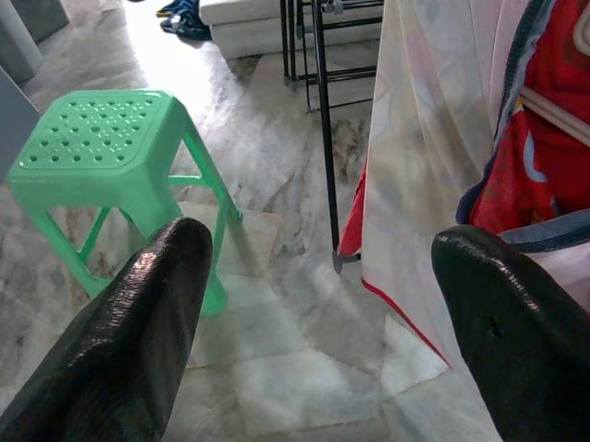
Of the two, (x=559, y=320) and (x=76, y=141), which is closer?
(x=559, y=320)

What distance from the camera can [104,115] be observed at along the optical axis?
2.081 ft

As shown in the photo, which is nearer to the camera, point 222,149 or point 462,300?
point 462,300

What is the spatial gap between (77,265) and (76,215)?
0.340 m

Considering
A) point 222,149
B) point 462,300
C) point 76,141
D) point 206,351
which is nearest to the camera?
point 462,300

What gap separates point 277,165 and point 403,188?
755mm

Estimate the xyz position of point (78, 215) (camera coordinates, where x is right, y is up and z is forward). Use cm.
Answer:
(-60.9, 1.3, 102.6)

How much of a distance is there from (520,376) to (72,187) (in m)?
0.622

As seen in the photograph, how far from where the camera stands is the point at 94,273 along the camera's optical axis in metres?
0.929

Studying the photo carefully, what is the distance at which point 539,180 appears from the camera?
0.219 m

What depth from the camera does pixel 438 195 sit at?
32.8cm

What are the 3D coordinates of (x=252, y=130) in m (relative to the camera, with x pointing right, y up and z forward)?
(-0.150, 0.287, 1.194)

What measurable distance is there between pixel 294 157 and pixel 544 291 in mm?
1062

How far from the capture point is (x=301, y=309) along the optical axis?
82.4cm

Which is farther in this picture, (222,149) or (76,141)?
(222,149)

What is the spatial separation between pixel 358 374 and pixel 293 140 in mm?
700

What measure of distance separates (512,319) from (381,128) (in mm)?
314

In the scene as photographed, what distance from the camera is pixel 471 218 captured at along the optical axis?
0.891 ft

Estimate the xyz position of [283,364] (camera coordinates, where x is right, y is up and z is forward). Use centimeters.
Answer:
(-3.2, -29.4, 75.8)

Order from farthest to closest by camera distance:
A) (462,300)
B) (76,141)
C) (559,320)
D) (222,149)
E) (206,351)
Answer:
(222,149)
(206,351)
(76,141)
(462,300)
(559,320)

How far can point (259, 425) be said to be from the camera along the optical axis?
69.5 centimetres

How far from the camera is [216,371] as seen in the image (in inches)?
29.76

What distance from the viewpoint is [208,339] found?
795 mm
